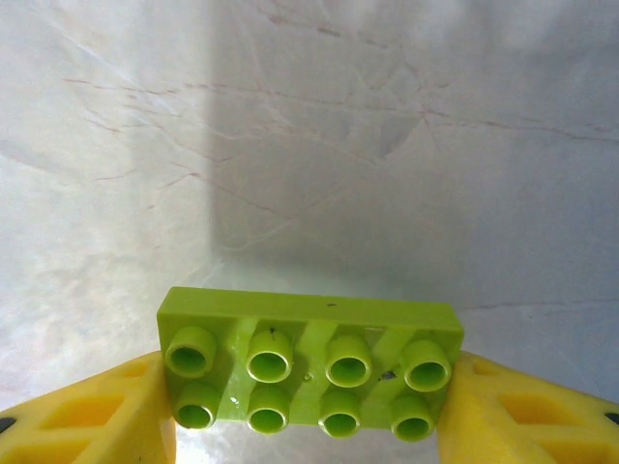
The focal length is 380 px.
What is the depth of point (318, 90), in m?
0.080
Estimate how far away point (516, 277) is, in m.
0.095
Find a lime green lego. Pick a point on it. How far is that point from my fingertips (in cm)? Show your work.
Where the fingertips would meet: at (307, 376), depth ≈ 9.3 cm
Lime green lego: at (272, 362), depth ≈ 8.0 cm
Forward = object depth − fingertip depth = 8.0 − 9.3 = -1.3 cm
Right of the fingertips ≈ -0.7 cm
Down from the fingertips ≈ -0.8 cm
Straight-line distance = √(forward² + right² + down²) = √((-1.3)² + (-0.7)² + (-0.8)²) = 1.7 cm
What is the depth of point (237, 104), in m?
0.082
